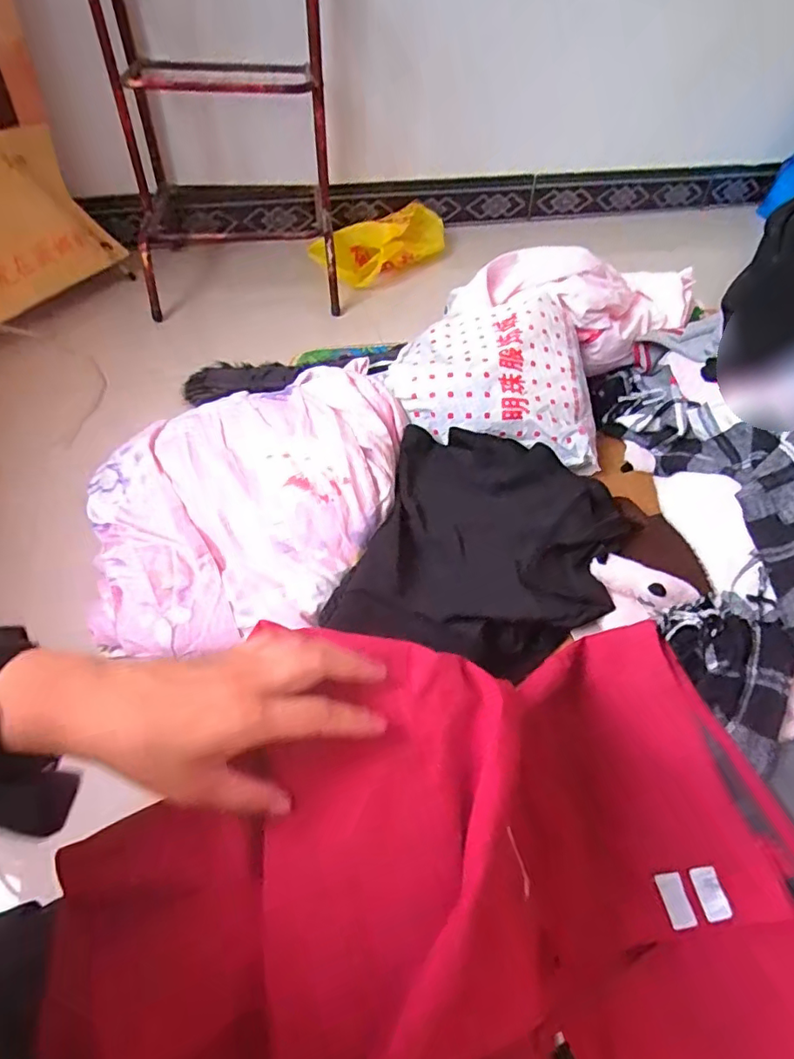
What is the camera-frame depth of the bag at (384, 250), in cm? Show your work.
Edges: (323, 267), (438, 215)
Actual size across the view: about 29.2 cm
Size in the image = sqrt((438 - 323)^2 + (267 - 215)^2) = 126 px
Focal length: about 560 px
Depth = focal length * actual size / size in the image = 560 * 29.2 / 126 = 129.8 cm
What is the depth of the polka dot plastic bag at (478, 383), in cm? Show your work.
Edges: (384, 382), (587, 382)
Actual size across the view: about 31.1 cm
Size in the image = 587 - 384 = 203 px
Depth = focal length * actual size / size in the image = 560 * 31.1 / 203 = 85.8 cm
